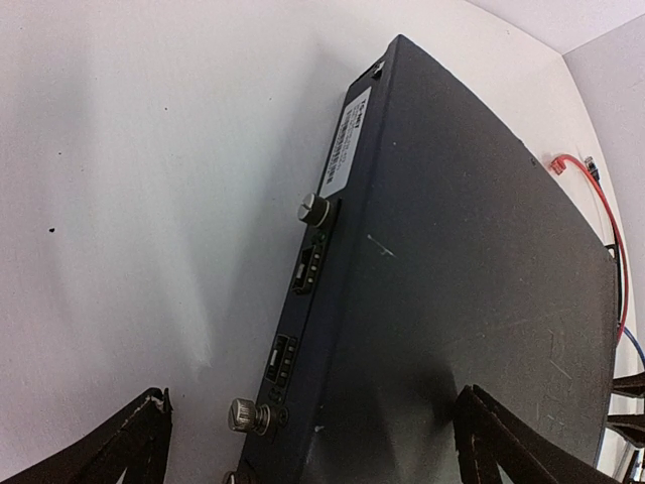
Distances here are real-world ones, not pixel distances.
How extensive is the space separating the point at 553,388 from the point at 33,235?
22.3 cm

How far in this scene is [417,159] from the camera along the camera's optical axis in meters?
0.10

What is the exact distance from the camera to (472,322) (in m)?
0.10

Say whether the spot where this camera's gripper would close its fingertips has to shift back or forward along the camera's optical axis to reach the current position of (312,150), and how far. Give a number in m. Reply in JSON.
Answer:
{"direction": "forward", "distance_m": 0.045}

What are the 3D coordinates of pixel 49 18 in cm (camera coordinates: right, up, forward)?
(-10.9, 9.0, 9.3)

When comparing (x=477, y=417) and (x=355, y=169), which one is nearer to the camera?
(x=477, y=417)

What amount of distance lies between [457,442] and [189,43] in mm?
176

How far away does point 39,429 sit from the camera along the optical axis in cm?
7.2

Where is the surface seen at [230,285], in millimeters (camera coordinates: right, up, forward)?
(-28, -17, 112)

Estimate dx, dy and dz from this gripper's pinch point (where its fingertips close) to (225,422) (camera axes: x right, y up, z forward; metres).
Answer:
(-0.029, -0.010, 0.008)

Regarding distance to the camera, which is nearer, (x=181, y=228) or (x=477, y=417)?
(x=477, y=417)

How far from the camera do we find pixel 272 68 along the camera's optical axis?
137 mm

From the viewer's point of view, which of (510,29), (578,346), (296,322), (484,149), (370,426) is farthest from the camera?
(510,29)

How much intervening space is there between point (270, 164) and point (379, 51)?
0.10 m

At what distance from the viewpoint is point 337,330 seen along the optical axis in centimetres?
7.9

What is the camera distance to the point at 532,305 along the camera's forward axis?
123 millimetres

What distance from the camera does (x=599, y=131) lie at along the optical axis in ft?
1.42

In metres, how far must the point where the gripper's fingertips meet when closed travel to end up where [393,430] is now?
0.03

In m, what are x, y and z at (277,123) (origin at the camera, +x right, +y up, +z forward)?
(-0.014, 0.045, 0.133)

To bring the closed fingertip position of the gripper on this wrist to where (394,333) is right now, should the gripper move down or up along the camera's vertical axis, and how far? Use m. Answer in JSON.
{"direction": "up", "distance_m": 0.028}

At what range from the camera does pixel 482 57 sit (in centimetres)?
24.0

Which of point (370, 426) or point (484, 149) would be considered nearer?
point (370, 426)

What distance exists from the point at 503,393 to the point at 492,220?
65 millimetres

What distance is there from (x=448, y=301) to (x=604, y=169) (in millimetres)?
537

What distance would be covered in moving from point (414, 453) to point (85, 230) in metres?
0.12

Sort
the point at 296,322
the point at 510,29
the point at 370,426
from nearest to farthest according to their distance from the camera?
the point at 370,426, the point at 296,322, the point at 510,29

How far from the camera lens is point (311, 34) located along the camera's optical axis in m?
0.15
